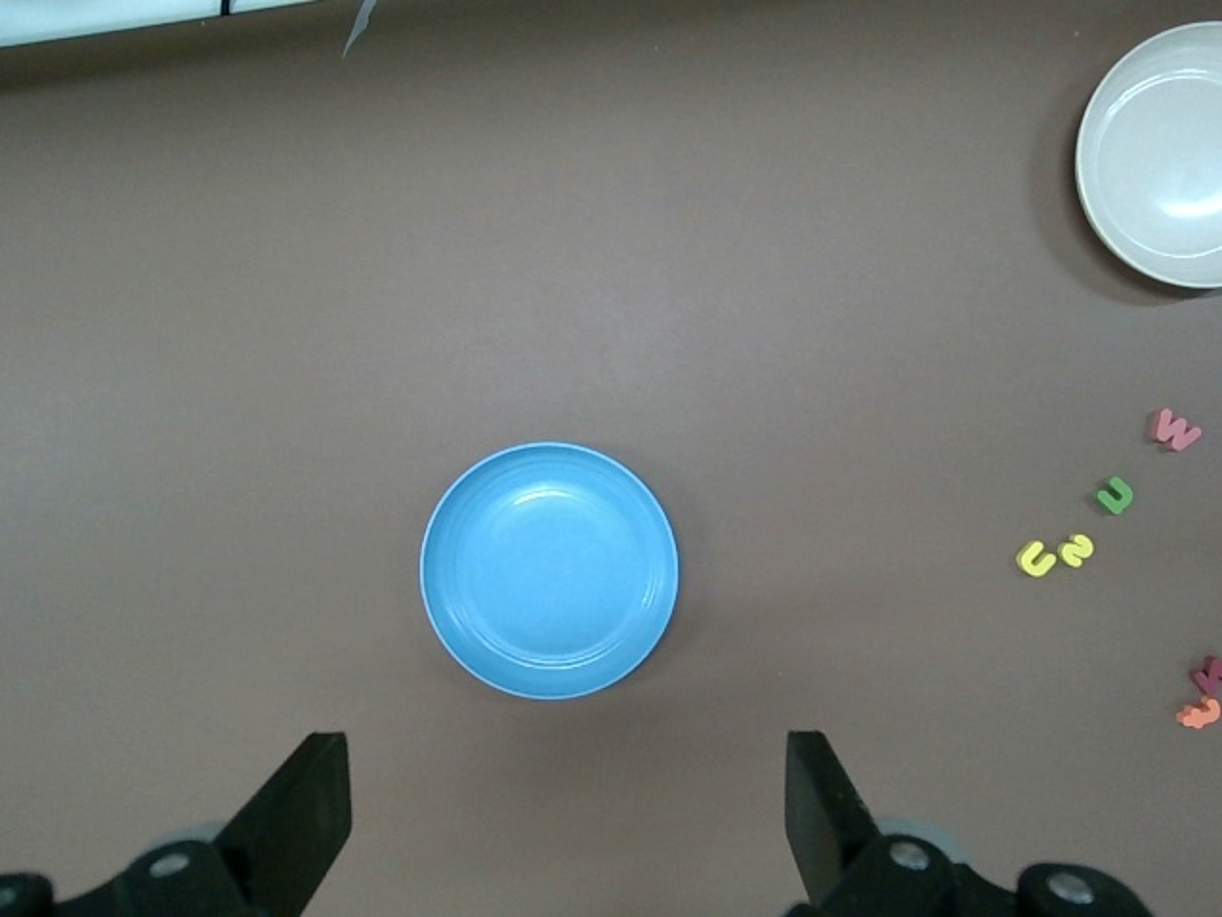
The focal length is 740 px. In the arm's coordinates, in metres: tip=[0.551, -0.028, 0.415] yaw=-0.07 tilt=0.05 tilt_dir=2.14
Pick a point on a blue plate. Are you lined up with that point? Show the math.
Blue plate: at (548, 570)
Going straight down, the gripper lands at: (619, 519)
Error right in the image ≈ -0.056 m
Error up in the image ≈ -0.039 m
Image right, in the arm's axes = (cos(yaw), sin(yaw)) = (cos(-0.07), sin(-0.07)) = (0.998, -0.070)
Image up, in the arm's axes = (-sin(yaw), cos(yaw)) = (0.070, 0.998)
Move = error right × image right + error up × image up = -0.056 × (0.998, -0.070) + (-0.039) × (0.070, 0.998) = (-0.059, -0.035) m
Target = tip + move = (0.551, -0.028) + (-0.059, -0.035) = (0.492, -0.063) m
Distance to move = √((-0.059)² + (-0.035)²) = 0.069 m
Lined up (within 0.02 m)? 0.069 ≥ 0.02, so no
